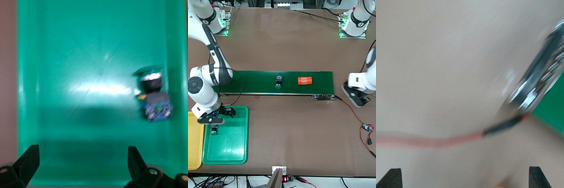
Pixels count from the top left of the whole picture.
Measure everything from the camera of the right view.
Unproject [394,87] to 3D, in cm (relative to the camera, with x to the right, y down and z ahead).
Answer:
(-10.4, -0.9, 30.3)

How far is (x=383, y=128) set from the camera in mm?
308

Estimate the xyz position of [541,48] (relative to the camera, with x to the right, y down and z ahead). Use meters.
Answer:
(0.101, -0.064, 0.297)

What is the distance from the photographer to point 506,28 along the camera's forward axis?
0.967 ft

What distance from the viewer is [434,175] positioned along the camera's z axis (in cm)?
31.6

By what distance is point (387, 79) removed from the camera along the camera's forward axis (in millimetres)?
302

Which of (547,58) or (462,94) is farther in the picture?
(462,94)

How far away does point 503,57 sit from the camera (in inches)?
11.76

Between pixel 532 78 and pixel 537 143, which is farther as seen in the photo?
pixel 537 143

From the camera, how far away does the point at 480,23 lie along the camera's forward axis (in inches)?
11.59

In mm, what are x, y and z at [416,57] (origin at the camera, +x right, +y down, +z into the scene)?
(-73, -50, 299)

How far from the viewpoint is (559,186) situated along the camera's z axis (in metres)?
0.319

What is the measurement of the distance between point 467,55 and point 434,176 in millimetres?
181

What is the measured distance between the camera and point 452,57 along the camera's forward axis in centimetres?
29.9

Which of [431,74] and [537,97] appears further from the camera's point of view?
[431,74]

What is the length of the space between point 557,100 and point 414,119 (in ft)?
0.631

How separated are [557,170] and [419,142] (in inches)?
8.21

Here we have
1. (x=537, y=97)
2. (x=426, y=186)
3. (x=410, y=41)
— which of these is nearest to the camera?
(x=537, y=97)

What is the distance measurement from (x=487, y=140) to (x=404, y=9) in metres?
0.216

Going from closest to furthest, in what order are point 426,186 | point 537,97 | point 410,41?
point 537,97, point 410,41, point 426,186

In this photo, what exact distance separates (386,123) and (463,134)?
0.109 metres

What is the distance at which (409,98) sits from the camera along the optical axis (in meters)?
0.304

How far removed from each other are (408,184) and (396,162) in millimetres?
38
